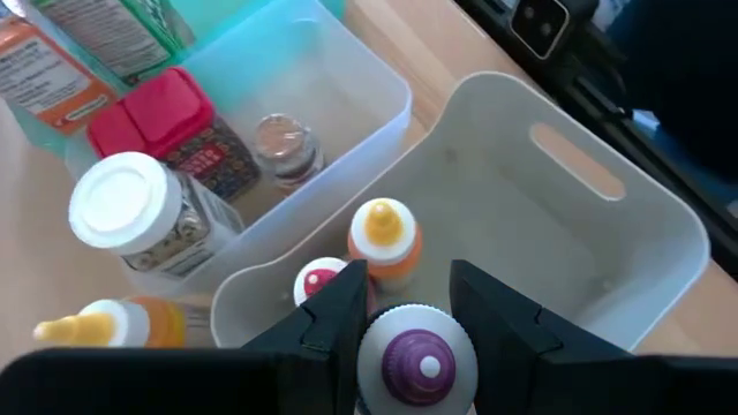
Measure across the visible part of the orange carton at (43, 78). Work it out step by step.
True size ~ 4.0 cm
Edge pixels: (21, 106), (65, 52)
Size in pixels = sqrt((65 - 21)**2 + (106 - 52)**2) = 70 px
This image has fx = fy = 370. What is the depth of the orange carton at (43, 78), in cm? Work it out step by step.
Distance = focal length * true size / size in pixels = 370 * 4.0 / 70 = 21.1 cm
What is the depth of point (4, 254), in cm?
28.1
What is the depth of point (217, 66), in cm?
25.5
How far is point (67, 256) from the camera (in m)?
0.276
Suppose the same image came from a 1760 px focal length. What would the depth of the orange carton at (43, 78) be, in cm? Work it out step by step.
Distance = focal length * true size / size in pixels = 1760 * 4.0 / 70 = 100.6 cm
